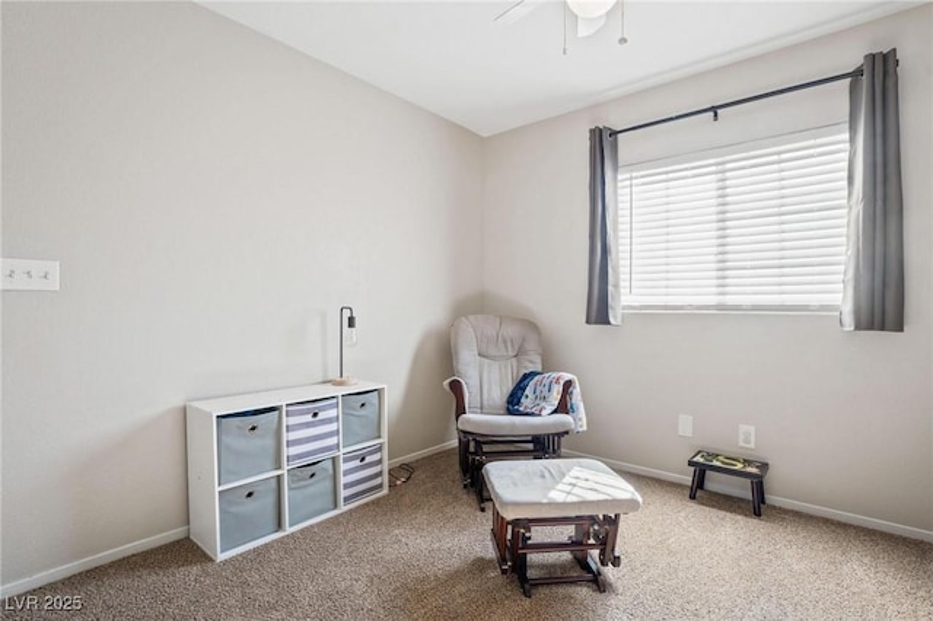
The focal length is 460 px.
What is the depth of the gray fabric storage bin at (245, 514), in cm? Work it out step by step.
Edge pixels: (278, 476), (220, 552)
Physical span: about 42.3 cm
Apparent span = sqrt((278 - 220)^2 + (552 - 476)^2) = 96 px
Distance from the camera = focal length * physical span / apparent span = 460 * 42.3 / 96 = 202.7 cm
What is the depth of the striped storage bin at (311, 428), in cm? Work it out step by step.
Edge pixels: (312, 401), (312, 461)
Physical span: about 30.0 cm
Apparent span = 461 - 401 = 60 px
Distance from the camera = focal length * physical span / apparent span = 460 * 30.0 / 60 = 230.0 cm
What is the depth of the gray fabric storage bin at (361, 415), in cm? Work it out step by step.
Edge pixels: (361, 392), (361, 443)
Physical span: about 28.2 cm
Apparent span = 443 - 392 = 51 px
Distance from the camera = focal length * physical span / apparent span = 460 * 28.2 / 51 = 254.4 cm
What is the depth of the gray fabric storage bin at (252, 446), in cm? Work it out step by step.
Edge pixels: (248, 410), (248, 478)
Physical span: about 29.8 cm
Apparent span = 478 - 410 = 68 px
Distance from the camera = focal length * physical span / apparent span = 460 * 29.8 / 68 = 201.6 cm
